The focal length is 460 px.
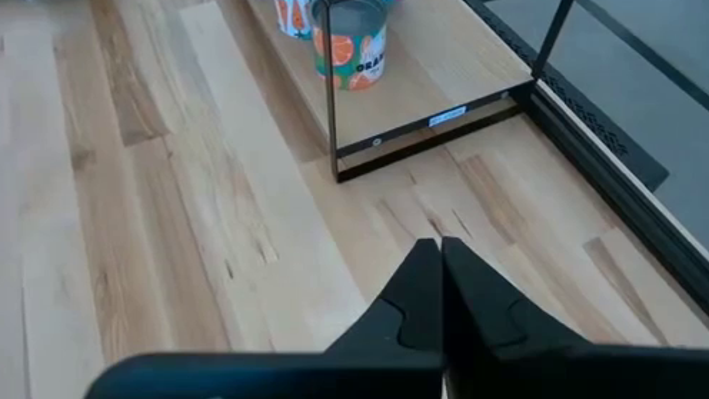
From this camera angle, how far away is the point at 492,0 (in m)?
1.921

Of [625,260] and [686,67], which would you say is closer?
[625,260]

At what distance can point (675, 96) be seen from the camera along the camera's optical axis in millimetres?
1654

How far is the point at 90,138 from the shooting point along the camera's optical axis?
1.419ft

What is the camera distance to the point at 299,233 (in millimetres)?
377

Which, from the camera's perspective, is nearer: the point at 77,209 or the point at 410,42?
the point at 77,209

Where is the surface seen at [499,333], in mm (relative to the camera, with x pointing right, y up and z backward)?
(20, -18, -63)

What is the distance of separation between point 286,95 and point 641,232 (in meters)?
0.343

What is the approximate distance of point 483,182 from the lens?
1.321 feet

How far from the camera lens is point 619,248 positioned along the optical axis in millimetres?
365

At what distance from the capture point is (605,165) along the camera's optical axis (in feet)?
1.281

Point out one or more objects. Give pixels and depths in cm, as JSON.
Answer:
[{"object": "shelf", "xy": [453, 65], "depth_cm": 42.1}]

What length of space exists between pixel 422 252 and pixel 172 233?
323mm

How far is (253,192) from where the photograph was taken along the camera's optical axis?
39.9 cm

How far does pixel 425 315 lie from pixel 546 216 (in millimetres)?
350

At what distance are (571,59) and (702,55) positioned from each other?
1.930 ft

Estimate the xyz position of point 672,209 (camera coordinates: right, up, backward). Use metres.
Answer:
(0.985, -0.032, -1.363)

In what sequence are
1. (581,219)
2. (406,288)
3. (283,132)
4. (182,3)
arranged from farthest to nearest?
(182,3)
(283,132)
(581,219)
(406,288)
